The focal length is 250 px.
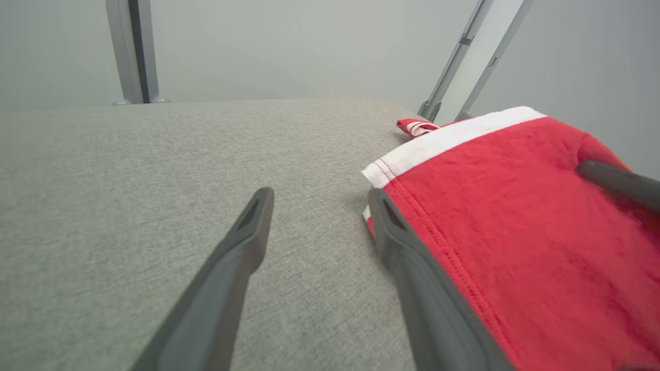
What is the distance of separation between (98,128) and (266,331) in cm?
22.5

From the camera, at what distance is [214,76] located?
1.832ft

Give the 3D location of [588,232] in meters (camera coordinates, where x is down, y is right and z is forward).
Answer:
(0.035, 0.156, 0.146)

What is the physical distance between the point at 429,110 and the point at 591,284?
1.033m

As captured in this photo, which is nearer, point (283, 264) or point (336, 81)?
point (283, 264)

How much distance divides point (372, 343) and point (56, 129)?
28.6cm

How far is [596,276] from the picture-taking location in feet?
0.440

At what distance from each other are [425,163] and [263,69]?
0.551 meters

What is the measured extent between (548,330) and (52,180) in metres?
0.304

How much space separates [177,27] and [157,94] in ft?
0.469

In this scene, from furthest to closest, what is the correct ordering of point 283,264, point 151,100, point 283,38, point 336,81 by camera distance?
point 336,81, point 283,38, point 151,100, point 283,264

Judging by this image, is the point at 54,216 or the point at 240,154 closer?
the point at 54,216

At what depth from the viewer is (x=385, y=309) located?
13.9 cm

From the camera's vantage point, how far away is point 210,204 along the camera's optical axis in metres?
0.165

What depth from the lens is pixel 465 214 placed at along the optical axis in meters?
0.161

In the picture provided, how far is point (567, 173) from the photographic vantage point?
170 mm

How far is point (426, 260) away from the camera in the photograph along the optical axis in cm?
7.1

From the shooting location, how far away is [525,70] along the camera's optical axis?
85.8cm

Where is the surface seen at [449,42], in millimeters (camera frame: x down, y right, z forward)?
(-487, 430, 906)

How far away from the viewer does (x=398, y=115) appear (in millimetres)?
423

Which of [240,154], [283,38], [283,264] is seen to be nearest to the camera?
[283,264]

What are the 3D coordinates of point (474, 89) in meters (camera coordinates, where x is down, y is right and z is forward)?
(-0.335, 0.553, 0.967)

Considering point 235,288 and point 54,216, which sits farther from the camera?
point 54,216
